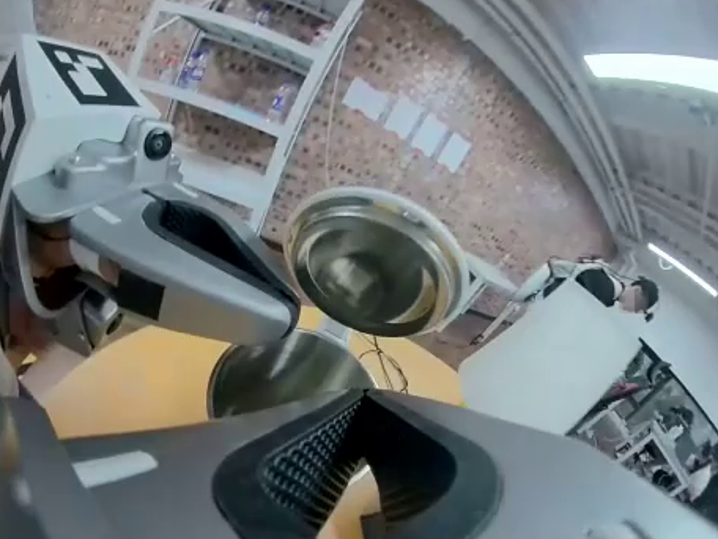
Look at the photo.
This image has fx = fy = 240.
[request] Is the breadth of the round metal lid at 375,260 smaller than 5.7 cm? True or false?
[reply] False
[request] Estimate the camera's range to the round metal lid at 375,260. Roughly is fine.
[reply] The round metal lid at 375,260 sits about 6 in away.
